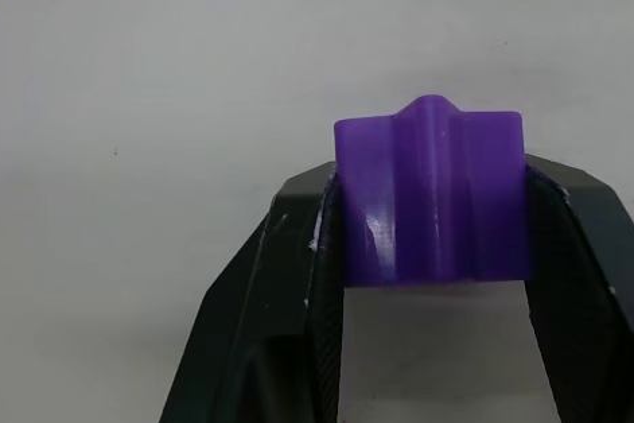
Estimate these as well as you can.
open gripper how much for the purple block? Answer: 2.9 centimetres
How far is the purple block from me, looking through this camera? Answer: 8.2 centimetres
